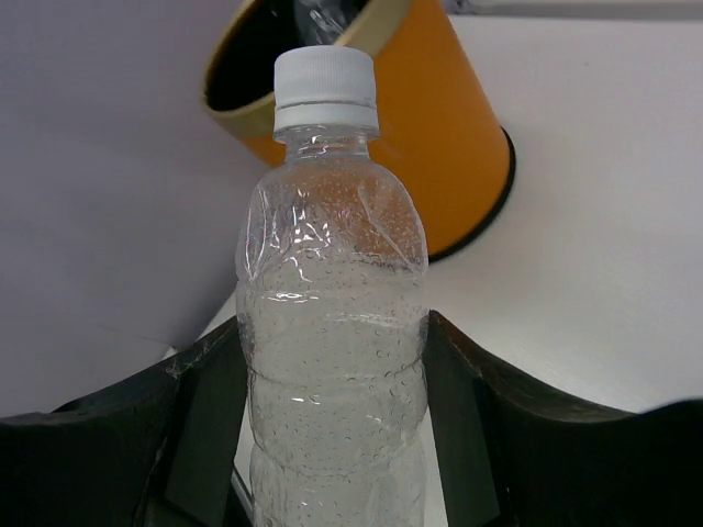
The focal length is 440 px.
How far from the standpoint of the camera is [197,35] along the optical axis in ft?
1.741

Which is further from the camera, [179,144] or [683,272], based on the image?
[179,144]

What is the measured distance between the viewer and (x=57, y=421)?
0.203 feet

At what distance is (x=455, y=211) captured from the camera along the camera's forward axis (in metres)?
0.437

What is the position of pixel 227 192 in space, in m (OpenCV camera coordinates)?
(-0.185, -0.109, 0.639)

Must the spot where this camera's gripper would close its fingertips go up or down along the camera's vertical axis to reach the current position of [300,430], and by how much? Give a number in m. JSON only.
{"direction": "down", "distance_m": 0.025}

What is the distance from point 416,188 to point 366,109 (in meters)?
0.283

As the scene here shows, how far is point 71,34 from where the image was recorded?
0.462m

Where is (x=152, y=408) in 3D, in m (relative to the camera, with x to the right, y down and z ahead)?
(-0.035, 0.024, 0.074)

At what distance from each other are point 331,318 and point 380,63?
258mm

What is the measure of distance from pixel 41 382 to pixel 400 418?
669mm

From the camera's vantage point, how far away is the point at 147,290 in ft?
2.072

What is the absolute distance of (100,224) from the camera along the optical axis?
55.8cm

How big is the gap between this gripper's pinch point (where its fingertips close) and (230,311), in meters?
0.562

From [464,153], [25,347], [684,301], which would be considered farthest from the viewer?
[25,347]

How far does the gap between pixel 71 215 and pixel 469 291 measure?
1.596 feet

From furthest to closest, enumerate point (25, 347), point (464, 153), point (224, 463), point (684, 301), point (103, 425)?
point (25, 347)
point (464, 153)
point (684, 301)
point (224, 463)
point (103, 425)

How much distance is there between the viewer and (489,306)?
1.415 feet

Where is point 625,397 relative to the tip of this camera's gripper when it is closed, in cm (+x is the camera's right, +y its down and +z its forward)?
(21.6, 8.3, 18.4)

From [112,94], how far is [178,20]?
0.389ft

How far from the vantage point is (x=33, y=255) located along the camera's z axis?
0.529m

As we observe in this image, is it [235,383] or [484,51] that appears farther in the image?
[484,51]

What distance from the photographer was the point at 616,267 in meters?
0.382

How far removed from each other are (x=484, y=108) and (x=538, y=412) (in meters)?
0.417

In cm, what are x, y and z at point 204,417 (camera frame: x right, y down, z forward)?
(-3.3, 3.3, 9.5)

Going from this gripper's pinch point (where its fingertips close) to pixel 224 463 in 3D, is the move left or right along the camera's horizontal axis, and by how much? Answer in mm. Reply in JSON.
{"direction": "left", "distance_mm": 28}
